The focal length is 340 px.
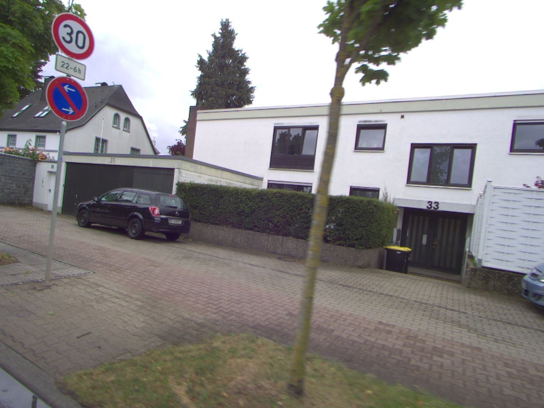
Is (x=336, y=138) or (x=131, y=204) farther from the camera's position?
(x=131, y=204)

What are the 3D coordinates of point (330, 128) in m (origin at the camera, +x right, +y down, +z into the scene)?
(0.43, -0.54, 2.51)

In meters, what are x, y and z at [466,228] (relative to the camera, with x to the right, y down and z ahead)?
(7.56, 0.95, 13.43)

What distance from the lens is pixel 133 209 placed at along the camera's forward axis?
983 cm

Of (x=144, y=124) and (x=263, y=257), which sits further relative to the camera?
(x=144, y=124)

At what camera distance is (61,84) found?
182 inches

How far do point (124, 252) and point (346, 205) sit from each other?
582 centimetres

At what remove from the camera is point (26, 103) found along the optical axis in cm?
3333

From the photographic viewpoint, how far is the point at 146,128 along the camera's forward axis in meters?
33.1

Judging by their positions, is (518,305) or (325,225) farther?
(518,305)

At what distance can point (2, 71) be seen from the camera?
4.90m

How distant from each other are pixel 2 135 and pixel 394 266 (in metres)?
33.8

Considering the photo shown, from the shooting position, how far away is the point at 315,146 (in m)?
16.7

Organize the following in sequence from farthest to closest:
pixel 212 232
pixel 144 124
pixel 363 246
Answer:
pixel 144 124
pixel 212 232
pixel 363 246

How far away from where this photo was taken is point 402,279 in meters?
8.11

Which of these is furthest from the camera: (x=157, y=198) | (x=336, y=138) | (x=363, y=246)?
(x=157, y=198)

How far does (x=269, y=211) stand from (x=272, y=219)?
295mm

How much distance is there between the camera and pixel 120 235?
10.2 m

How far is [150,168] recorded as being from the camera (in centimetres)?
1343

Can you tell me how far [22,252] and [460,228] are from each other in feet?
46.5

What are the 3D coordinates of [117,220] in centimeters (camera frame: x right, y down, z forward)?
(-479, 48, 1015)

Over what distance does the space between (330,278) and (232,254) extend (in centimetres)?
317

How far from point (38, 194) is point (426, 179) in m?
19.0
